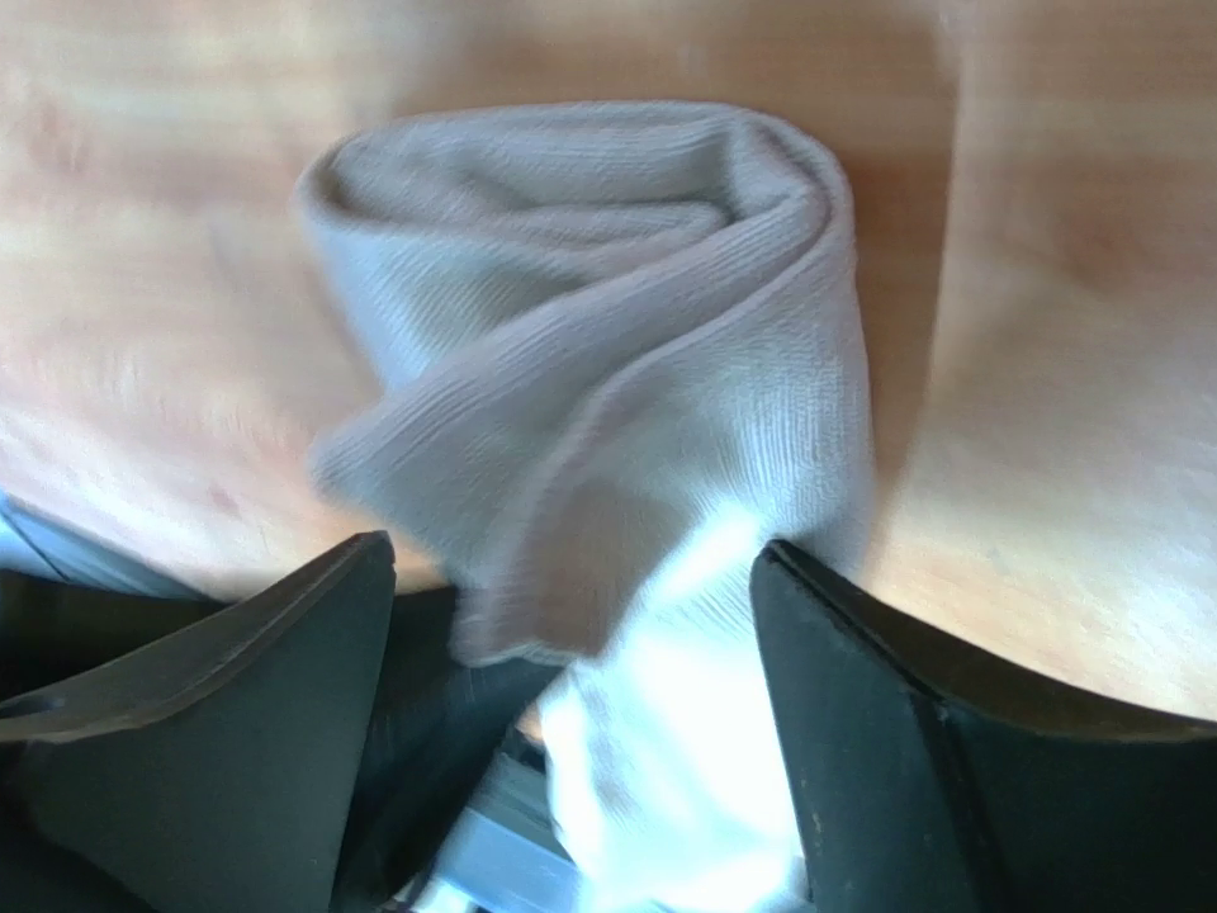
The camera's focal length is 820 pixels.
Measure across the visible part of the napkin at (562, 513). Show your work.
Actual span: about 8.8 cm
Edge pixels: (388, 524), (873, 494)
Span in pixels = sqrt((873 - 388)^2 + (524 - 494)^2) = 486 px
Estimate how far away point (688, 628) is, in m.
0.171
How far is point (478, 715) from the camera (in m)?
0.179
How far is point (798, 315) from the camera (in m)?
0.116
